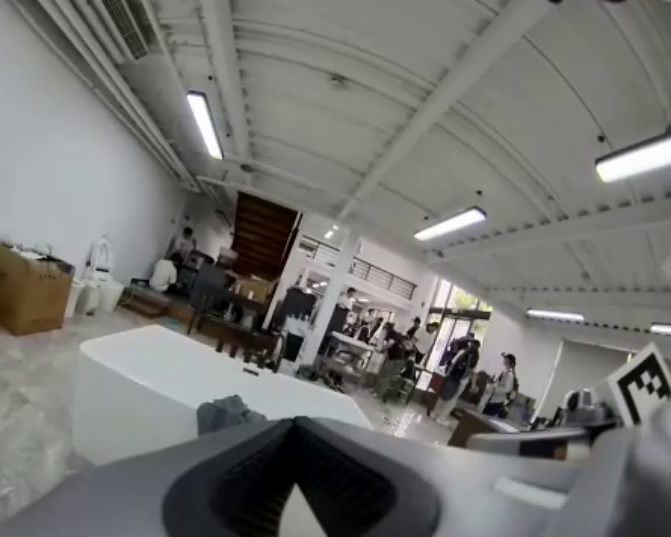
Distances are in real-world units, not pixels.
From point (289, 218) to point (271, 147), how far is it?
1.77 m

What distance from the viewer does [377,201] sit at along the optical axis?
11.462 ft

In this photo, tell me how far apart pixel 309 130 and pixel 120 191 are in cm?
271.7

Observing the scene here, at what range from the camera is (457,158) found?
2.14m

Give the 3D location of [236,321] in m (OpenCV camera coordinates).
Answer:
(-1.714, 0.903, 3.627)

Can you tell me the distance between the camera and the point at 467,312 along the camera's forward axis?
19.749ft

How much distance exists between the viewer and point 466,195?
8.506 ft

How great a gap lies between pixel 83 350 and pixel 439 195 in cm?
344.0

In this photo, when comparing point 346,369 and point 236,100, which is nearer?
point 236,100

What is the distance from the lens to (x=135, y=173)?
2543mm

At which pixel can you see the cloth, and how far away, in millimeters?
(227, 413), 595 millimeters

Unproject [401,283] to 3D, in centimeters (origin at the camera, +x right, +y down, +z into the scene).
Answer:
(163.8, 35.2, 572.9)

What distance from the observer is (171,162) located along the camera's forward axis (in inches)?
118.46

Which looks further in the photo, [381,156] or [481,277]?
[481,277]

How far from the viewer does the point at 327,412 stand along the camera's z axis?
3.592ft

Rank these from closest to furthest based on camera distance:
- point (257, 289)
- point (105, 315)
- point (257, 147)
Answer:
point (105, 315)
point (257, 147)
point (257, 289)

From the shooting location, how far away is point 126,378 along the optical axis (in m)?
0.54

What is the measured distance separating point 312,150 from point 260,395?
2.77 m
